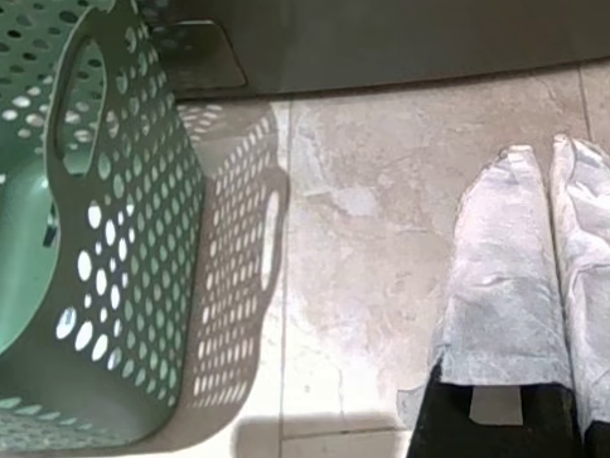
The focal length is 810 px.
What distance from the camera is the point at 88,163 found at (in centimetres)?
60.3

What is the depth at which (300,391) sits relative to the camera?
80.1 centimetres

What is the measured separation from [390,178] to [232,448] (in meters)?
0.314

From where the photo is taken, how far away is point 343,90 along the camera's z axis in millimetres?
938

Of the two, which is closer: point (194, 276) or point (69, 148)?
point (69, 148)

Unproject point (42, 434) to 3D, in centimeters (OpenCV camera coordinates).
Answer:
(-20.1, 16.2, 70.4)

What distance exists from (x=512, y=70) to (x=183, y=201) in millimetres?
378

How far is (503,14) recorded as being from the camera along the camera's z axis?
0.799m

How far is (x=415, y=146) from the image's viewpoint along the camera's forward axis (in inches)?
34.98

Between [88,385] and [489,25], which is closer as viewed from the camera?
[88,385]

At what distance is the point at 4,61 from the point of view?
837mm

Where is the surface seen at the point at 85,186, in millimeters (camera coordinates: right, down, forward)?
(-145, -30, 596)

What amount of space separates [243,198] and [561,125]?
355 millimetres

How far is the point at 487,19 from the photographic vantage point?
80.7 centimetres

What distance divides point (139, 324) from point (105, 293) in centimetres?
8.0

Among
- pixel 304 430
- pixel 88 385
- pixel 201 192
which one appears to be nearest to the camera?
pixel 88 385

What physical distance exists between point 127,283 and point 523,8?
456 millimetres

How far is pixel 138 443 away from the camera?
817 millimetres

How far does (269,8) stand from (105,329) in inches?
13.94

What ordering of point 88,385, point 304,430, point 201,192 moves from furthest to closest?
1. point 201,192
2. point 304,430
3. point 88,385

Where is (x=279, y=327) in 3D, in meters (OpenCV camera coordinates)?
(-0.021, 0.097, 0.835)

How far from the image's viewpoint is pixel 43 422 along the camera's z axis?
656 millimetres
